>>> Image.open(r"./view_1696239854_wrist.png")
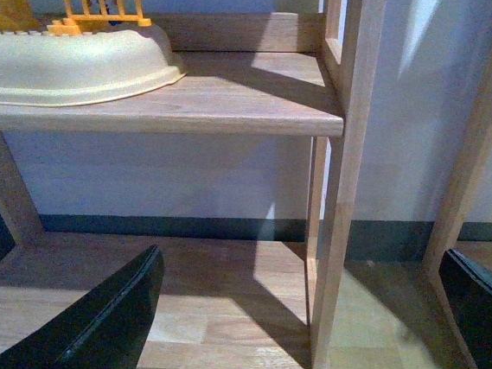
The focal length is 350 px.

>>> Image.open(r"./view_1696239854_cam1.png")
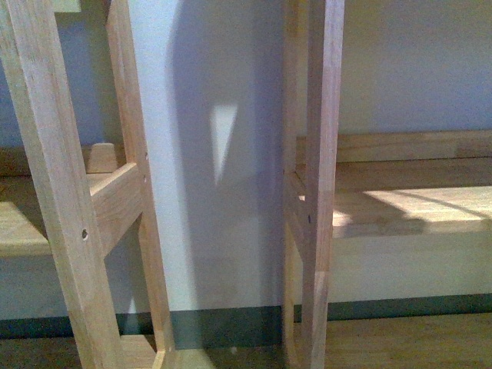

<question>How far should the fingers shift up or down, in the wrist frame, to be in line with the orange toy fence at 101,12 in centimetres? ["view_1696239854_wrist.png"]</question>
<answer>Shift 5.1 cm up to line up.</answer>
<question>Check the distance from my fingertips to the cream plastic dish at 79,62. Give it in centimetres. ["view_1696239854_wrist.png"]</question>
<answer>29.2 cm away.</answer>
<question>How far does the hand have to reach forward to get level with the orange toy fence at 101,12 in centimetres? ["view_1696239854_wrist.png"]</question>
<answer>Around 32.6 cm to go.</answer>
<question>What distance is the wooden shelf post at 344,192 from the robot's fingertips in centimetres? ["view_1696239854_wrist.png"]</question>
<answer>The gap is 23.1 cm.</answer>
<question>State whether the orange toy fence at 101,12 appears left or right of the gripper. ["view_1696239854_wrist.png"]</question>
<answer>Left.</answer>
